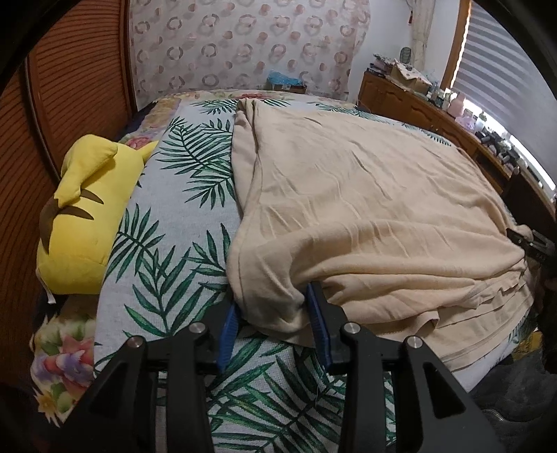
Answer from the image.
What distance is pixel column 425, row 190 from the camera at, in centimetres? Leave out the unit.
21.0
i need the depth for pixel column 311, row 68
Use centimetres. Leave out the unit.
160.1
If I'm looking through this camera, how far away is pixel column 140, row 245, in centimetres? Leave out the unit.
13.3
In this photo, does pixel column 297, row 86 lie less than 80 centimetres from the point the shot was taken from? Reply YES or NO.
NO.
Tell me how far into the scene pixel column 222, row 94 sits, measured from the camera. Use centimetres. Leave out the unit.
110.3
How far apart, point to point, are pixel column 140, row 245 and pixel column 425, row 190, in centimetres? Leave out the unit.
29.6
